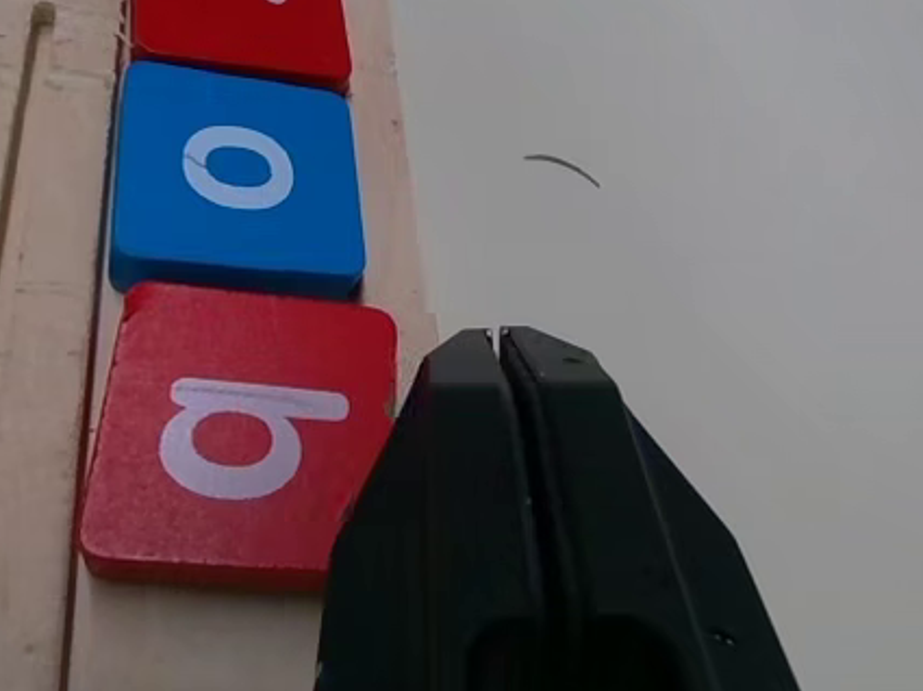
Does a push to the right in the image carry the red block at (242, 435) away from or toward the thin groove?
away from

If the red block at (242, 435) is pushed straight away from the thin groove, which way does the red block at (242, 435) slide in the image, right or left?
right

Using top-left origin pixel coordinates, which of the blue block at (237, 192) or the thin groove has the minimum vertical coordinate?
the thin groove

